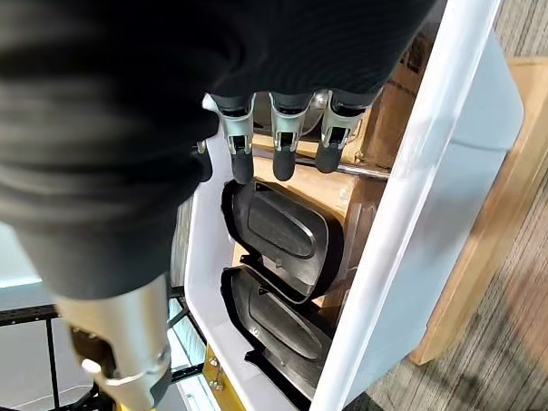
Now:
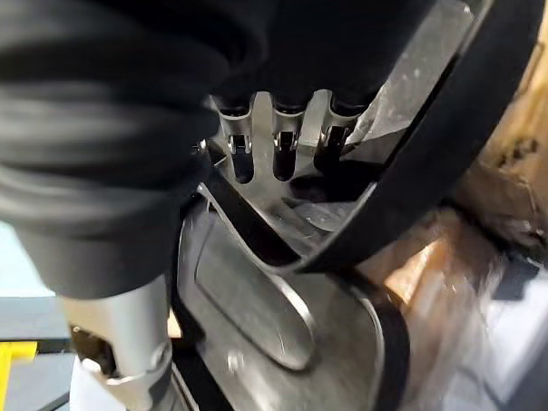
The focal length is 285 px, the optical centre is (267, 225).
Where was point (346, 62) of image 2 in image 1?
on the gripper
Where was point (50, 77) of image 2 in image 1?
on the gripper
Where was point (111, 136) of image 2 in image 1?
on the gripper
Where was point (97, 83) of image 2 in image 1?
on the gripper
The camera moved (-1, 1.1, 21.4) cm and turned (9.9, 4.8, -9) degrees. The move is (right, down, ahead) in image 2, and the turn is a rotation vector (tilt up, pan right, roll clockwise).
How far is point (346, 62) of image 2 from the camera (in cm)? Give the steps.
Match in image 1: it moves with the camera, so can't triangulate
Estimated depth ~ 7.5 cm
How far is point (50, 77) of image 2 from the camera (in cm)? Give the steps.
Match in image 1: it moves with the camera, so can't triangulate
Estimated depth ~ 4.1 cm
